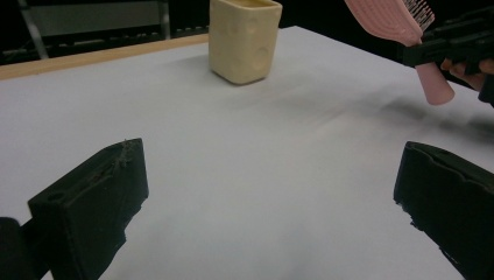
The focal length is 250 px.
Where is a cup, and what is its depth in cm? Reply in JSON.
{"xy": [244, 20], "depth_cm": 32.2}
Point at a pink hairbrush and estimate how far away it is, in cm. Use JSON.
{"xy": [393, 20], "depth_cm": 27.1}
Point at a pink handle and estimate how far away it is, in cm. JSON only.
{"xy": [438, 90], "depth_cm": 31.8}
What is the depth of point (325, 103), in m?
0.378
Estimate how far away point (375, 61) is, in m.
0.554
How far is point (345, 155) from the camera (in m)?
0.288
